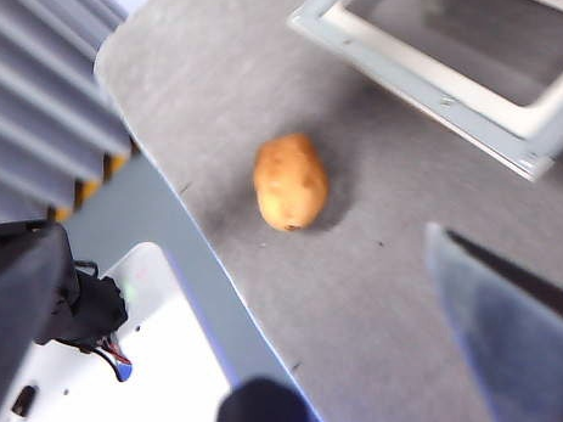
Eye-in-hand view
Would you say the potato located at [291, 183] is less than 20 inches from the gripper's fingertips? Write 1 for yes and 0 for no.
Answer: 1
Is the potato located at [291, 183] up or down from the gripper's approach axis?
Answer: down
